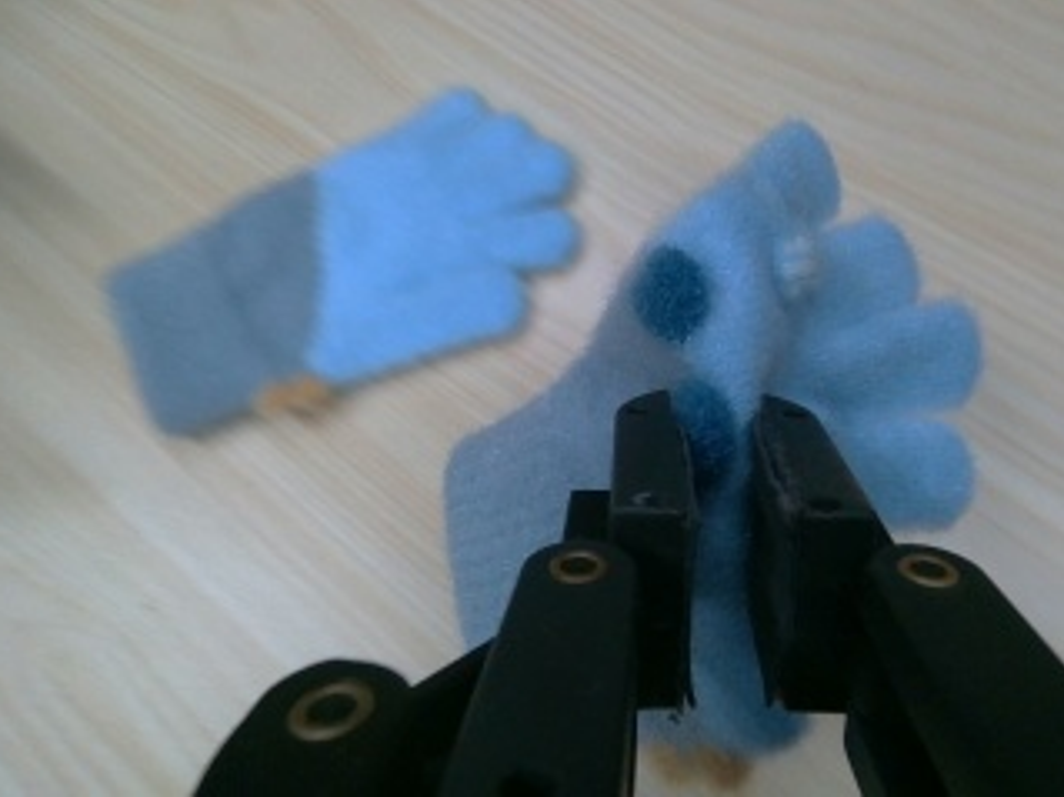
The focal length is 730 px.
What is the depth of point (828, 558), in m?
0.07
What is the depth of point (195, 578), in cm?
19.3
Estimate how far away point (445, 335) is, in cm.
20.5
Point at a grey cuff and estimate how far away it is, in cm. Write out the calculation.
Location: (211, 298)
Edges: (132, 362), (314, 271)
Span in pixels = √((314 - 132)² + (362 - 271)²) = 203 px
Real span ≈ 5.3 cm
Depth = focal length · real span / span in pixels = 730 · 5.3 / 203 = 19.1 cm
